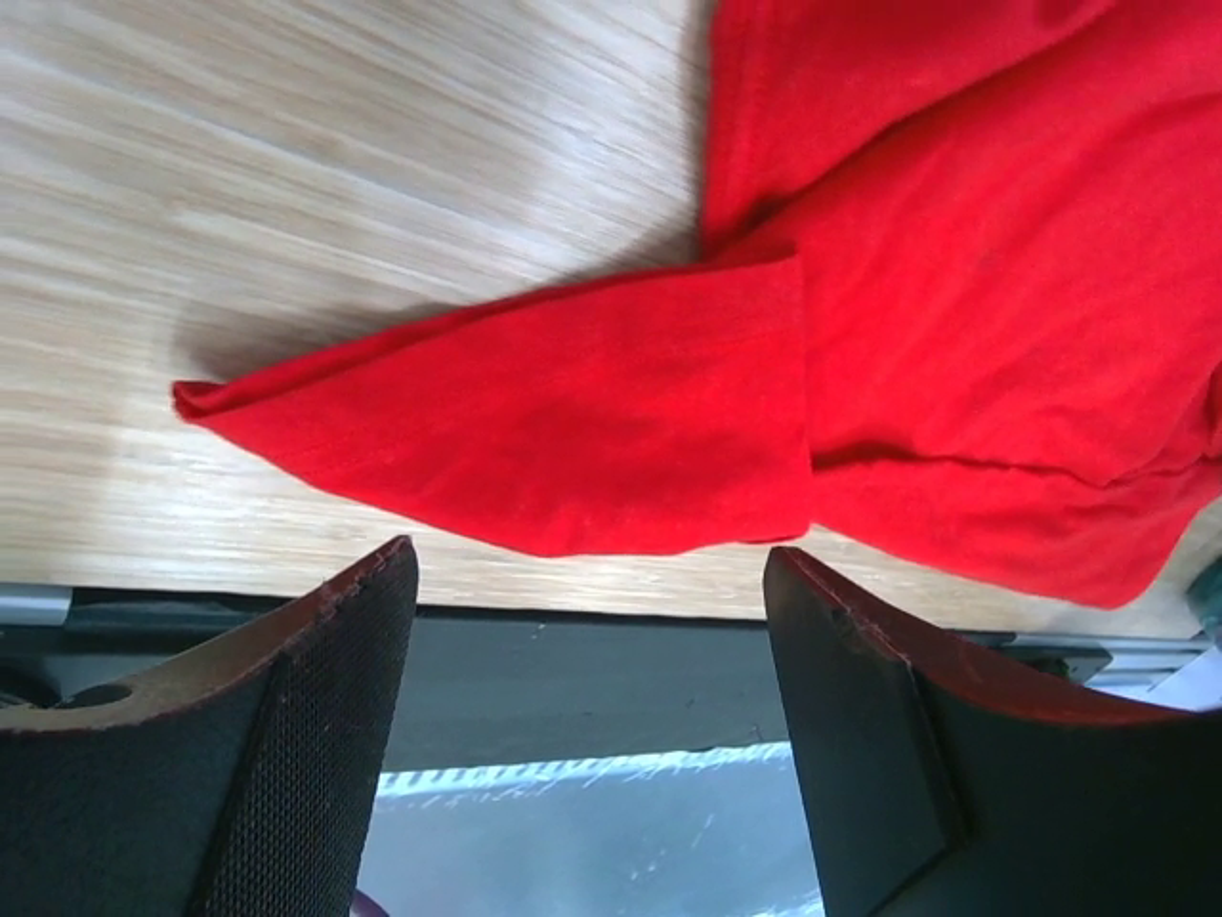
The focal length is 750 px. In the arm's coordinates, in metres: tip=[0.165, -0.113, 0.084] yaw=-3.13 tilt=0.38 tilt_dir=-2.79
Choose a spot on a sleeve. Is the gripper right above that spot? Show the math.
Sleeve: pixel (573, 421)
Going straight down, the gripper lands at: (510, 373)
Gap right in the image ~ 0.015 m
Gap up in the image ~ -0.016 m
Image right, in the arm's axes = (cos(yaw), sin(yaw)) = (cos(-3.13), sin(-3.13)) = (-1.000, -0.012)
Image up, in the arm's axes = (-sin(yaw), cos(yaw)) = (0.012, -1.000)
Move = gap right * image right + gap up * image up = 0.015 * (-1.000, -0.012) + (-0.016) * (0.012, -1.000) = (-0.015, 0.016) m
Target = tip + move = (0.165, -0.113) + (-0.015, 0.016) = (0.150, -0.097) m
Length of the move = sqrt((-0.015)**2 + 0.016**2) = 0.022 m
Lined up (within 0.02 m)? 0.022 >= 0.02, so no
